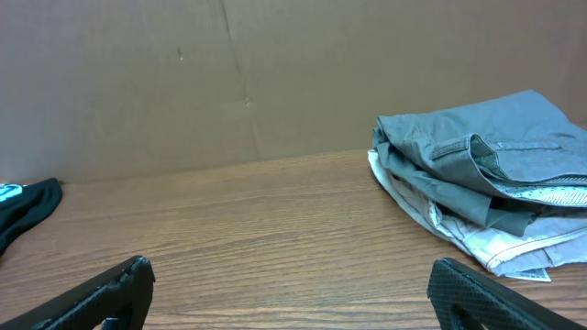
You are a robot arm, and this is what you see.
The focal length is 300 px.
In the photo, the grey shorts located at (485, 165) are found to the right of the gripper.
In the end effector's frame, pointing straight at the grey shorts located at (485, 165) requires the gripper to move down.
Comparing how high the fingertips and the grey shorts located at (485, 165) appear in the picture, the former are lower.
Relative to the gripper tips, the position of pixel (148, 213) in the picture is higher.
